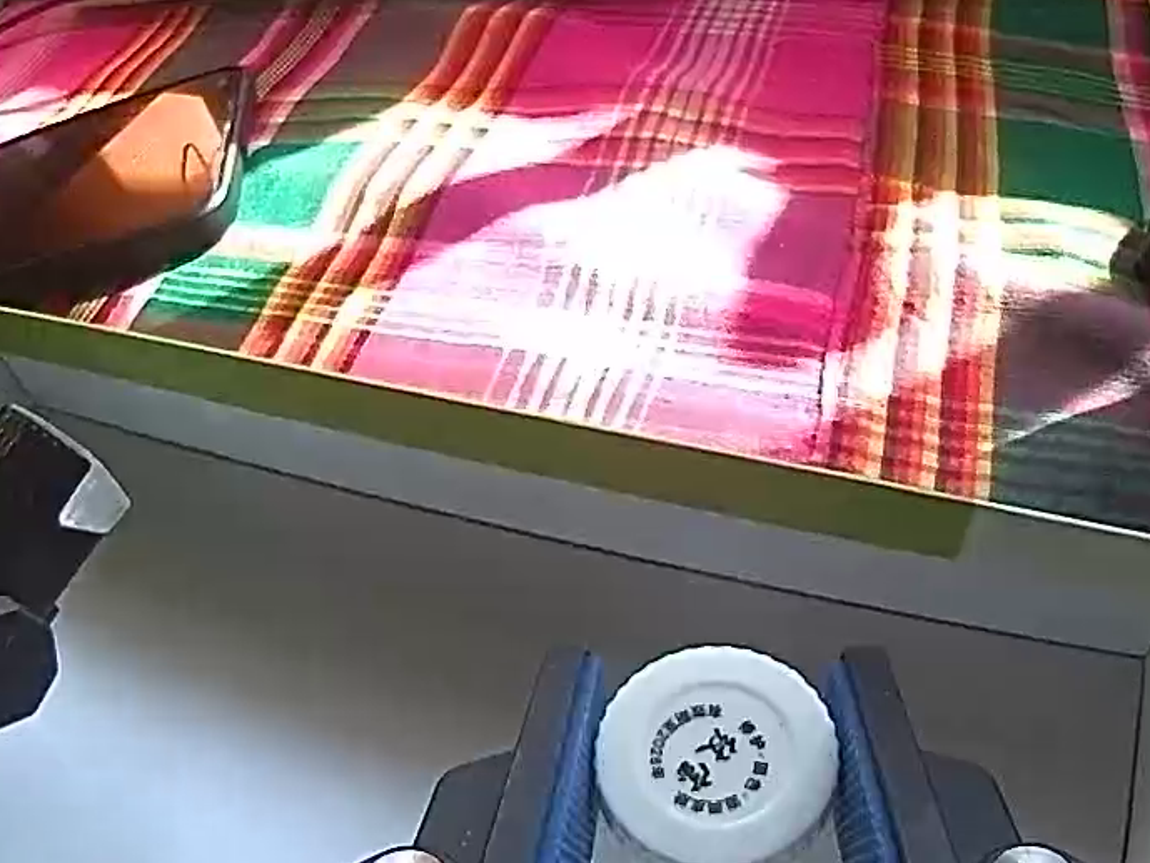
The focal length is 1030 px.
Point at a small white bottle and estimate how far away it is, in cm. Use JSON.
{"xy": [715, 750], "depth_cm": 10.7}
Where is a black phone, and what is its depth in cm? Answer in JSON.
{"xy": [112, 192], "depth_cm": 23.5}
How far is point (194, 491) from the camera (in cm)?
18.4
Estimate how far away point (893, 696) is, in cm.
10.8
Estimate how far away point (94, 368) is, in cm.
17.6
